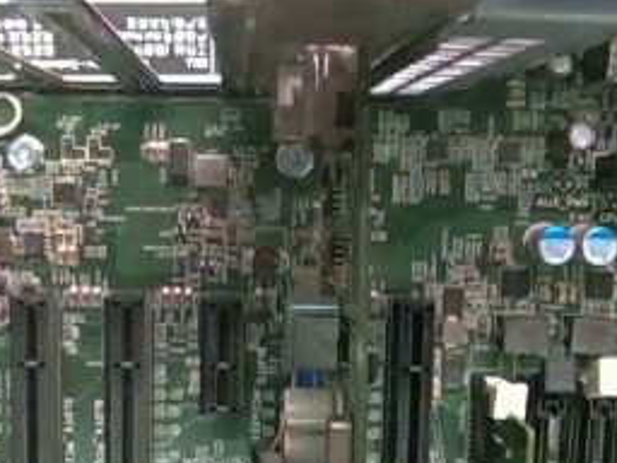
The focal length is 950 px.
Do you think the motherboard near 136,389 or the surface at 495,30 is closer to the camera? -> surface at 495,30
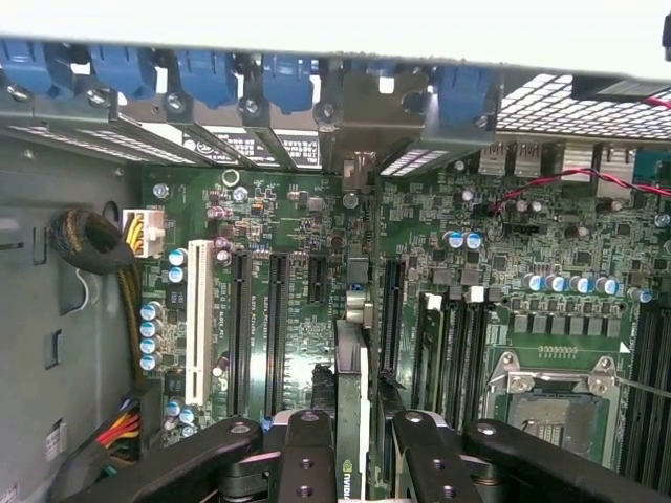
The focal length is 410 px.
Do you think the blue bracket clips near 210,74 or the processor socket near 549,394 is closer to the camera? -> blue bracket clips
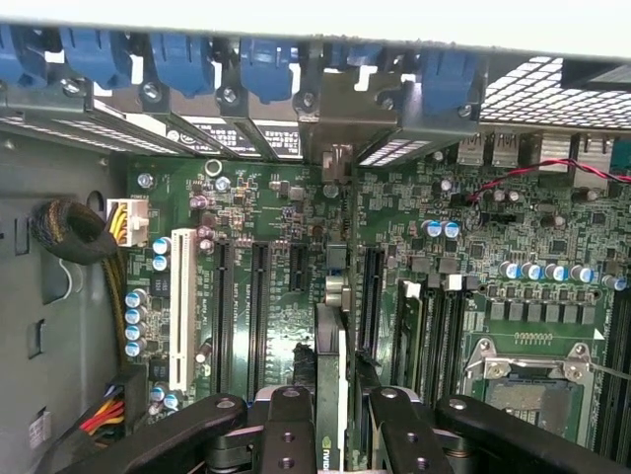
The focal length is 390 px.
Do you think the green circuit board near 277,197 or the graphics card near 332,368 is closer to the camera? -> graphics card
